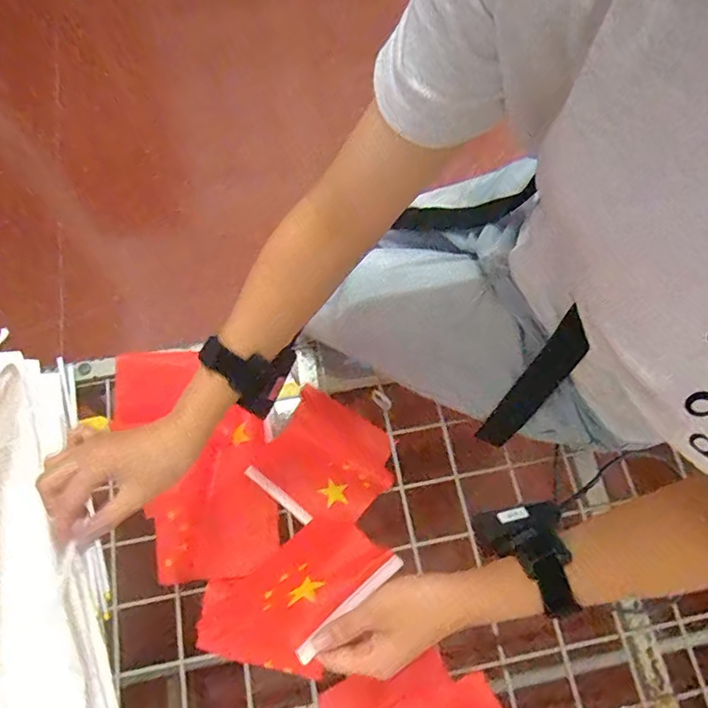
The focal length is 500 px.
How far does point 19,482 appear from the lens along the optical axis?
529mm

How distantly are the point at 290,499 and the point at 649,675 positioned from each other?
41.2 cm

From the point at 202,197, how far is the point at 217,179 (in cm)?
5.2

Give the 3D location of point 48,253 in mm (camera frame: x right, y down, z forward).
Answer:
(-630, -207, 1021)

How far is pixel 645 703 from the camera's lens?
1.634ft

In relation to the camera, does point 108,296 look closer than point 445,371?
No

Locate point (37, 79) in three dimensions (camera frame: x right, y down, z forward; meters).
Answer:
(-0.387, -0.336, 0.606)

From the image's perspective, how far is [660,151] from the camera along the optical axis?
0.695 feet

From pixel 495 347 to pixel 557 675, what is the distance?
340mm

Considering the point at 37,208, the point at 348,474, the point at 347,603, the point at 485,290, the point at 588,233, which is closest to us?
the point at 588,233

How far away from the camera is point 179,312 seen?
4.013 feet

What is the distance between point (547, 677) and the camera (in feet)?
1.655

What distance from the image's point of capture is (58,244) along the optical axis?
1007mm

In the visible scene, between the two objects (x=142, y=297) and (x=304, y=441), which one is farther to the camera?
(x=142, y=297)

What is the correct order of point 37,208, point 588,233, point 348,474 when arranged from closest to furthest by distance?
point 588,233, point 348,474, point 37,208

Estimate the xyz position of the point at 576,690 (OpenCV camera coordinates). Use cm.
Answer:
(22.6, 34.1, 50.2)

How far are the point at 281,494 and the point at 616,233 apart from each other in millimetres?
427

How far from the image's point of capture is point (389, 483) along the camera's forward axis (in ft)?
1.862

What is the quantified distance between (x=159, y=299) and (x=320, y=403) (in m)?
0.736

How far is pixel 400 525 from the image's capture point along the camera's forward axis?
0.552 metres

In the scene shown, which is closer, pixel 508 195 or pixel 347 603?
pixel 347 603

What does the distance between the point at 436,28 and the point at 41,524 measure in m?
0.596

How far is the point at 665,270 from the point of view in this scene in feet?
0.794
